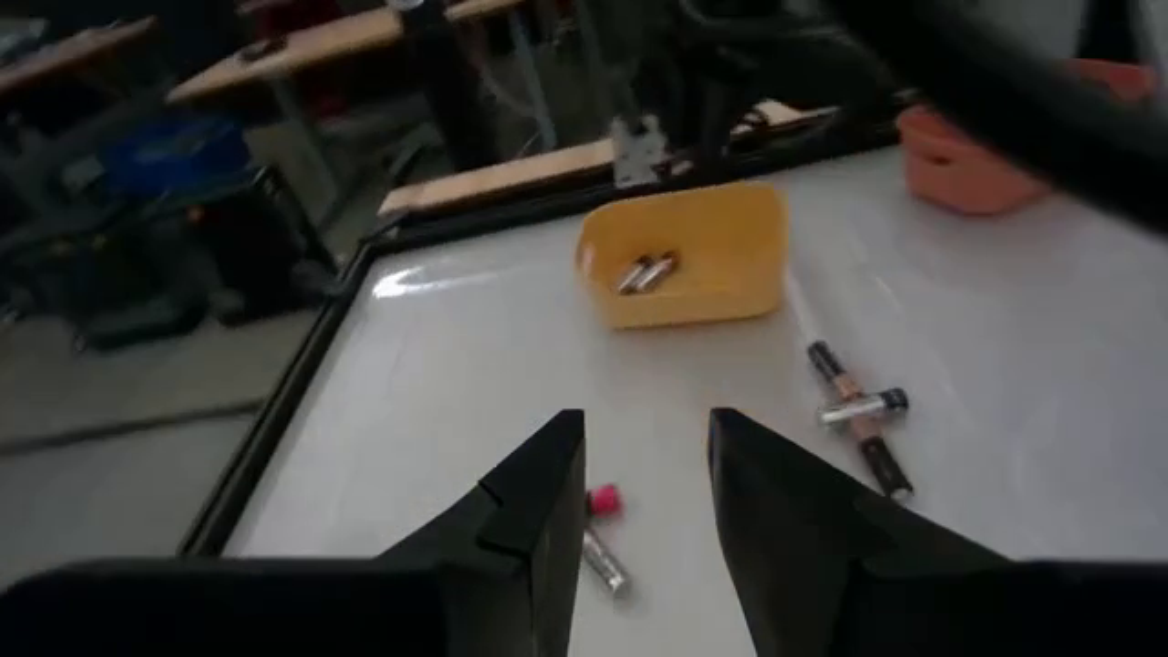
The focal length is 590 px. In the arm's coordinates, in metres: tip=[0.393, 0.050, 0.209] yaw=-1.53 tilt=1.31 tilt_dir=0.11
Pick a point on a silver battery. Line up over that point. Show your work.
Silver battery: pixel (603, 563)
Spot straight below the gripper: below the picture
Error right in the picture ≈ -0.049 m
Error up in the picture ≈ 0.100 m
Picture right, in the arm's axes = (cos(yaw), sin(yaw)) = (cos(-1.53), sin(-1.53)) = (0.041, -0.999)
Picture up, in the arm's axes = (-sin(yaw), cos(yaw)) = (0.999, 0.041)
Move = error right × picture right + error up × picture up = -0.049 × (0.041, -0.999) + 0.100 × (0.999, 0.041) = (0.098, 0.053) m
Goal = tip + move = (0.393, 0.050) + (0.098, 0.053) = (0.491, 0.103) m
Length of the move = √(0.098² + 0.053²) = 0.111 m
Lined up before moving (within 0.02 m)? 0.111 ≥ 0.02, so no
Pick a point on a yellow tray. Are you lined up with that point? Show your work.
Yellow tray: pixel (719, 225)
Spot straight below the gripper: below the picture
Error right in the picture ≈ 0.061 m
Error up in the picture ≈ 0.359 m
Picture right, in the arm's axes = (cos(yaw), sin(yaw)) = (cos(-1.53), sin(-1.53)) = (0.041, -0.999)
Picture up, in the arm's axes = (-sin(yaw), cos(yaw)) = (0.999, 0.041)
Move = error right × picture right + error up × picture up = 0.061 × (0.041, -0.999) + 0.359 × (0.999, 0.041) = (0.361, -0.046) m
Goal = tip + move = (0.393, 0.050) + (0.361, -0.046) = (0.754, 0.004) m
Length of the move = √(0.361² + (-0.046)²) = 0.364 m
Lined up (within 0.02 m)? 0.364 ≥ 0.02, so no
